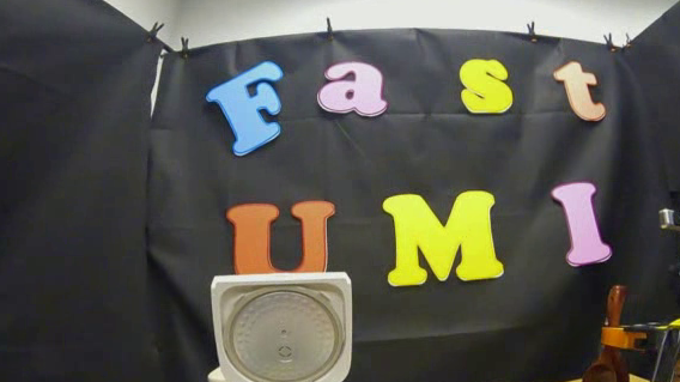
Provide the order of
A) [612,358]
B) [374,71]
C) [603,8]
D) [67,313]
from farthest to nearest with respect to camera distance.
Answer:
[603,8] → [374,71] → [67,313] → [612,358]

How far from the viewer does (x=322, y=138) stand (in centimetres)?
119.8

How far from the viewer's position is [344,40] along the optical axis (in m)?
1.290

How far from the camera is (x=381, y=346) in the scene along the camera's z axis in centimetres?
99.3

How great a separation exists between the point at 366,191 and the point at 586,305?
81.7cm

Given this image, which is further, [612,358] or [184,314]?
[184,314]

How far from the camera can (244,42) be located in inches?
50.62

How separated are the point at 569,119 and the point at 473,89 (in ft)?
1.212

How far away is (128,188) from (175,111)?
35.5 centimetres

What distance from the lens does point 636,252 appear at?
0.995 metres

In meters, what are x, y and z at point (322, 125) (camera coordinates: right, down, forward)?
(-0.056, -0.241, 1.209)

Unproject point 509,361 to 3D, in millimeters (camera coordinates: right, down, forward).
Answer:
(502, 557, 941)

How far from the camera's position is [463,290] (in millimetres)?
1037

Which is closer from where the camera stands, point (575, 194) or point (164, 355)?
point (164, 355)

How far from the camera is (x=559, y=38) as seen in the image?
1298 mm

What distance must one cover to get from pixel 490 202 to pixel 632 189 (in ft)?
1.895

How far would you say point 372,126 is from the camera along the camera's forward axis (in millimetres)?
1206

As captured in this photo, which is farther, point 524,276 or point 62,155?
point 524,276

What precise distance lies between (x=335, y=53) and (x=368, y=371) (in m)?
1.181

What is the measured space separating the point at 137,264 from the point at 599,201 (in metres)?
1.469

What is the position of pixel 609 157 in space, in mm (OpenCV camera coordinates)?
(941, -166, 1099)

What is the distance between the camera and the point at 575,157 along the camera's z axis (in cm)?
113.1

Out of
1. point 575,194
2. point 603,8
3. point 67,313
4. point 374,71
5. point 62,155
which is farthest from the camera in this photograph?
point 603,8
